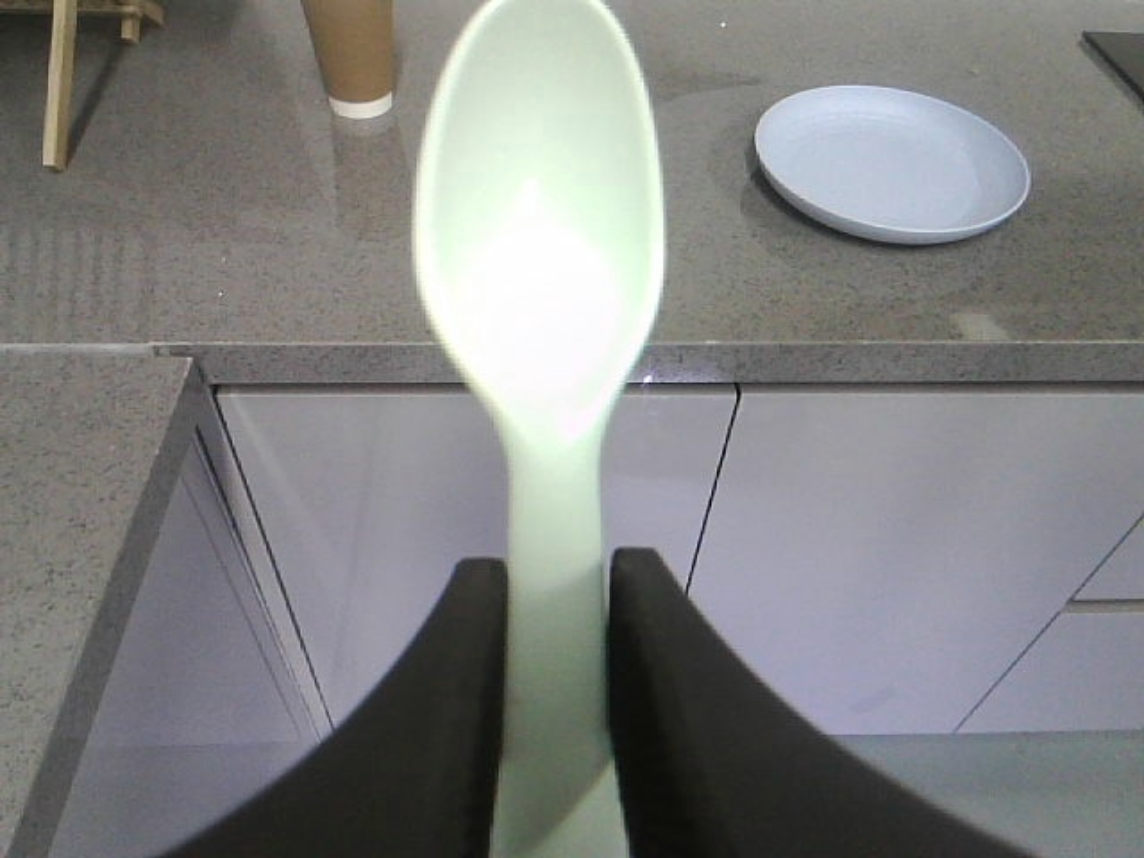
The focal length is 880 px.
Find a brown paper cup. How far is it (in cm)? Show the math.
Position in the image: (351, 31)
Endpoints: (317, 58), (392, 58)
Size in the image = 392 - 317 = 75 px
Actual size ~ 6.5 cm
Distance from the camera = focal length * actual size / size in the image = 880 * 6.5 / 75 = 76.3 cm
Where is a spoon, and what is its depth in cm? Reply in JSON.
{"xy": [538, 195], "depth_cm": 15.8}
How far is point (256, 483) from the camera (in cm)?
73.5
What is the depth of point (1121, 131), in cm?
83.9
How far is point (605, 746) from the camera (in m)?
0.117
